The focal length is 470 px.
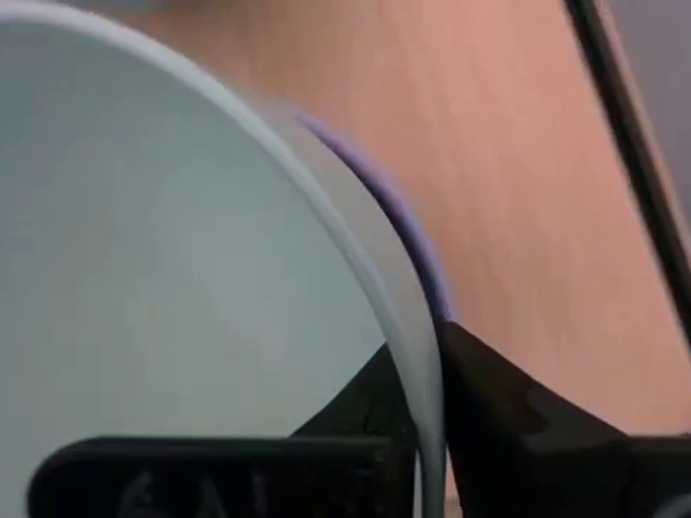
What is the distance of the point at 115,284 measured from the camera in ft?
0.474

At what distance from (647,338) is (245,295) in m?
0.156

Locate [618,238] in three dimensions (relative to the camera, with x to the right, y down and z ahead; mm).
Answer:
(109, -8, 178)

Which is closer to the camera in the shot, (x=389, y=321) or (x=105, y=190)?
(x=389, y=321)

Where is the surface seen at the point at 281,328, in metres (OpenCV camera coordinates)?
(-0.017, 0.019, 0.130)

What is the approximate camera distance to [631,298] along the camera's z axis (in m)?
0.177

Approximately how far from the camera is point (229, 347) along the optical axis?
141mm

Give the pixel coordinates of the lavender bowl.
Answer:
(399, 216)

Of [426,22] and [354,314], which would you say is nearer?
[354,314]

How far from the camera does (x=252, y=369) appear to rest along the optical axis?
0.456ft

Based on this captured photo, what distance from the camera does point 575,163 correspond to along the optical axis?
0.179m

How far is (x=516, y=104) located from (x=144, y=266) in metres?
0.149

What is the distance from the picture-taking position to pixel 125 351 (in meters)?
0.150

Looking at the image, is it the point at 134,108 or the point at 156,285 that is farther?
the point at 156,285

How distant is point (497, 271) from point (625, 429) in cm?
8.2

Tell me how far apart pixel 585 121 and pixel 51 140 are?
179mm

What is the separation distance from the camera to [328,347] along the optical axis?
0.401ft

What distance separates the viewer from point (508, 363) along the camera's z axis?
0.262ft
